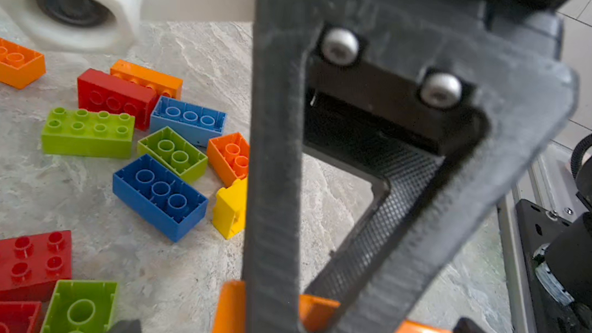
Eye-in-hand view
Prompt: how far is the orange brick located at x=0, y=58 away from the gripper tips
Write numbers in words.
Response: Thirty-five centimetres.

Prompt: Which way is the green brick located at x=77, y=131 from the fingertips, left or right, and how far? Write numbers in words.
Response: Seventeen centimetres left.

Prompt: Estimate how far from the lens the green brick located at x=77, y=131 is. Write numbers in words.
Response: Twenty-eight centimetres.

